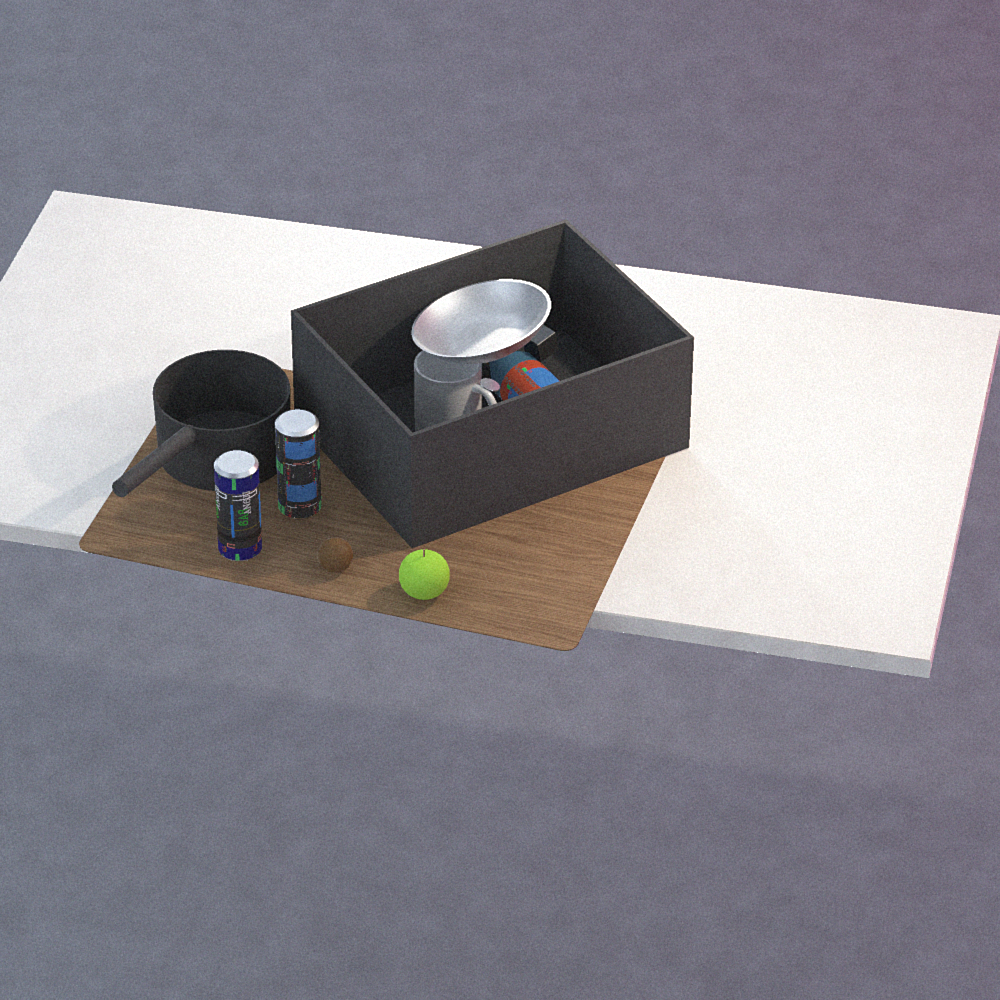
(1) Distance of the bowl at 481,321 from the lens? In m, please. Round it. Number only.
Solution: 4.8
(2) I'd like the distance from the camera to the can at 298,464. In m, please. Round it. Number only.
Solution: 4.6
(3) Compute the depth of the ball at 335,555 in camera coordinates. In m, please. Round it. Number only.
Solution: 4.5
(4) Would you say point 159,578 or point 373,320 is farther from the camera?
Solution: point 159,578
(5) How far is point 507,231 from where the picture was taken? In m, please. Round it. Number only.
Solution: 6.5
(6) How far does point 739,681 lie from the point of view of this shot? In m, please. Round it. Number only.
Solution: 5.6
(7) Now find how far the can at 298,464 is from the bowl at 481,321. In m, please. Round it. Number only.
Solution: 0.3
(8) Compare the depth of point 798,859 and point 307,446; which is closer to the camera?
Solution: point 307,446
